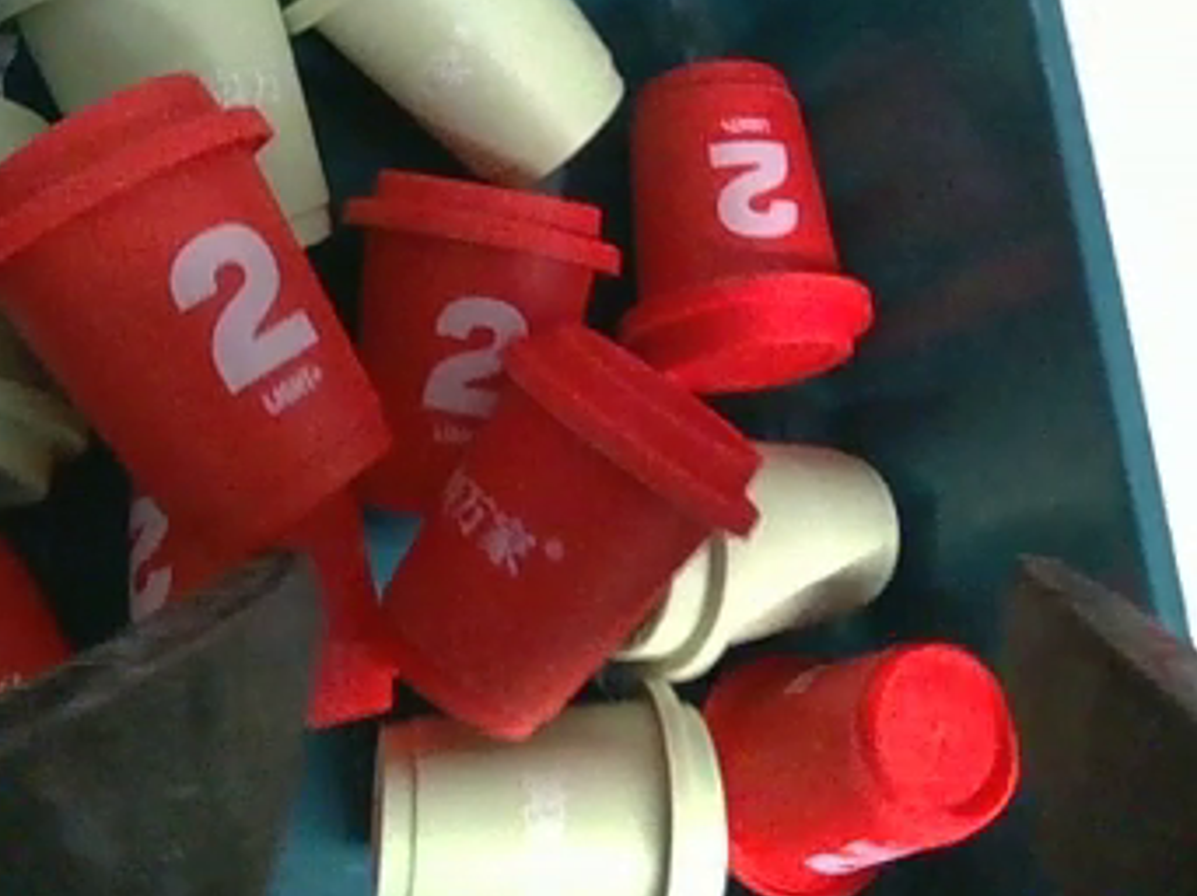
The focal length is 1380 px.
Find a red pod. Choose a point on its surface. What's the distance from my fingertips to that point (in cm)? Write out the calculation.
Where the fingertips would meet: at (613, 583), depth: about 15.0 cm
Red pod: at (747, 306), depth: about 18.5 cm
Forward = object depth - fingertip depth = 18.5 - 15.0 = 3.5 cm
Right of the fingertips: about 1.6 cm
Down from the fingertips: about -3.3 cm
Straight-line distance = sqrt(forward^2 + right^2 + down^2) = sqrt(3.5^2 + 1.6^2 + (-3.3)^2) = 5.1 cm
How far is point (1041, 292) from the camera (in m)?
0.176
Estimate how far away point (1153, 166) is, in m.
0.264
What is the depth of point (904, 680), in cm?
17.6
